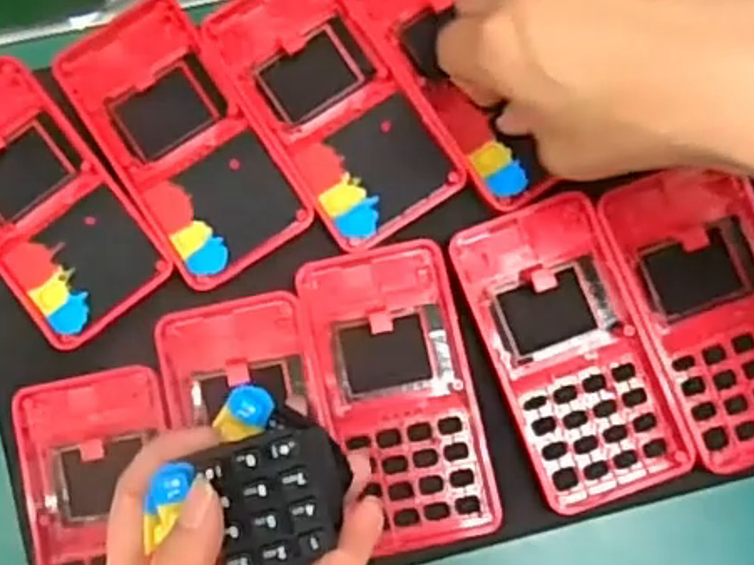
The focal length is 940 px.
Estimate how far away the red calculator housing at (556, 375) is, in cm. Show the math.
Opposite edges: (513, 211), (629, 500)
True span ≈ 12.6 cm
Span in the image = √((629 − 513)² + (500 − 211)²) = 311 px
Depth = focal length × true span / span in the image = 940 × 12.6 / 311 = 38.1 cm
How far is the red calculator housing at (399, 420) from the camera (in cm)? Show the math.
Opposite edges: (359, 254), (427, 550)
True span ≈ 12.6 cm
Span in the image = √((427 − 359)² + (550 − 254)²) = 304 px
Depth = focal length × true span / span in the image = 940 × 12.6 / 304 = 39.0 cm
